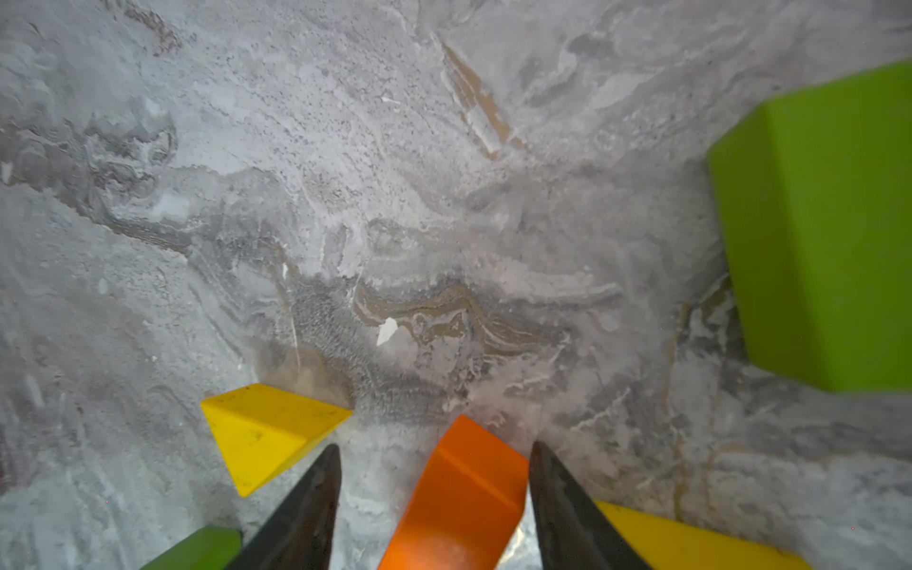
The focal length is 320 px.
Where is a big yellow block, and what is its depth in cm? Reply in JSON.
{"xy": [267, 424], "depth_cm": 12.0}
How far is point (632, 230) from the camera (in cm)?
10.4
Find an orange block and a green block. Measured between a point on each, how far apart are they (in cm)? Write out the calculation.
Orange block: pixel (463, 513), depth ≈ 8.8 cm
Green block: pixel (812, 165), depth ≈ 6.8 cm
Difference across the image ≈ 11.0 cm
Depth difference = 8.8 - 6.8 = 2.0 cm
Distance = sqrt(difference across the image^2 + depth difference^2) = sqrt(11.0^2 + 2.0^2) = 11.2 cm
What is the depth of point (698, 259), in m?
0.098
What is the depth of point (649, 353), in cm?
10.2
